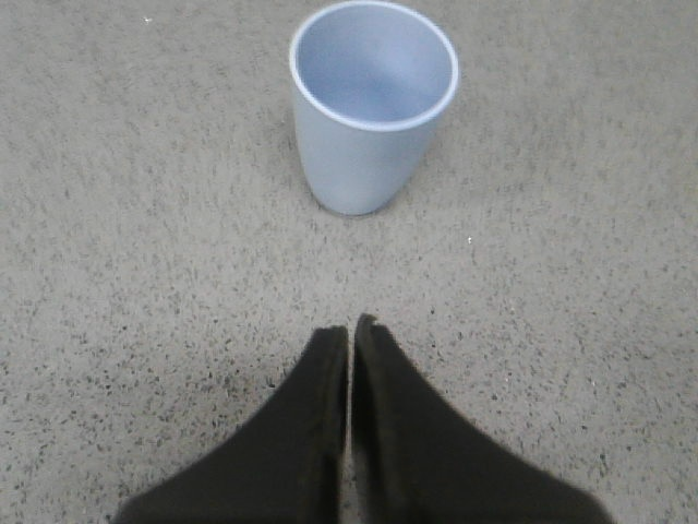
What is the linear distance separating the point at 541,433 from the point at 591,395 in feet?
0.122

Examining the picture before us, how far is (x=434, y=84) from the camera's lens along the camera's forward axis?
0.883 feet

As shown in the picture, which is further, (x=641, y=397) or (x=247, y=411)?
(x=641, y=397)

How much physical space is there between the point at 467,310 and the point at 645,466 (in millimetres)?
118

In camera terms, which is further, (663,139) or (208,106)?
(663,139)

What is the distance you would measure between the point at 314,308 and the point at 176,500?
239 millimetres

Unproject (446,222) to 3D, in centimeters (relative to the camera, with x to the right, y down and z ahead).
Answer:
(6.0, -1.0, 33.1)

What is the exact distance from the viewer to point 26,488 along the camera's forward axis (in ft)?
0.809

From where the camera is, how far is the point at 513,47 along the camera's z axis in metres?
0.405

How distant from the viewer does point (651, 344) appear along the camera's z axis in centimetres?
30.8

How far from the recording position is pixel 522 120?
373 millimetres

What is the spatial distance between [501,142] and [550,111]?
1.92 inches

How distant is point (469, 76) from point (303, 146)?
0.170 m

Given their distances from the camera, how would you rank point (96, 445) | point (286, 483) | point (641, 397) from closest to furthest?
point (286, 483) → point (96, 445) → point (641, 397)

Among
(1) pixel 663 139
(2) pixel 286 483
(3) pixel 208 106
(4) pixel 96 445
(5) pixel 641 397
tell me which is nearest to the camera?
(2) pixel 286 483

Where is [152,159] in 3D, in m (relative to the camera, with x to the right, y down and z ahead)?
(-0.122, -0.048, 0.331)

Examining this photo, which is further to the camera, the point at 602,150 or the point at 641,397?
the point at 602,150

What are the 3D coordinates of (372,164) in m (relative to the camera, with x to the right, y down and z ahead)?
(0.011, -0.035, 0.257)

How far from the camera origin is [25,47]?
36.0 cm

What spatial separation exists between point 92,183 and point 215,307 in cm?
10.9

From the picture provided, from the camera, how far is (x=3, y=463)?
25.0 cm

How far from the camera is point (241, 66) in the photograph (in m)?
0.372

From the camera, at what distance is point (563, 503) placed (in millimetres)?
59
